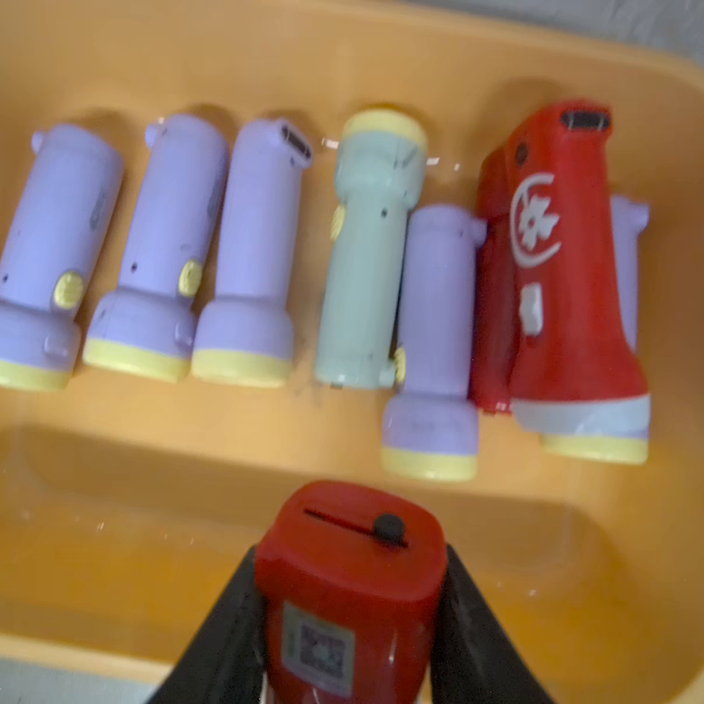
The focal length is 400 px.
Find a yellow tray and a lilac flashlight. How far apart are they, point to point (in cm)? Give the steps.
Yellow tray: at (44, 529), depth ~ 19.7 cm
Lilac flashlight: at (21, 335), depth ~ 17.9 cm
Gap in the image plane ~ 9.0 cm
Depth gap = 19.7 - 17.9 = 1.8 cm
Straight-line distance = sqrt(gap in the image plane**2 + depth gap**2) = sqrt(9.0**2 + 1.8**2) = 9.2 cm
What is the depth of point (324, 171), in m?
0.224
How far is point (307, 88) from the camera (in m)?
0.198
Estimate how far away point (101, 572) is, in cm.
17.7
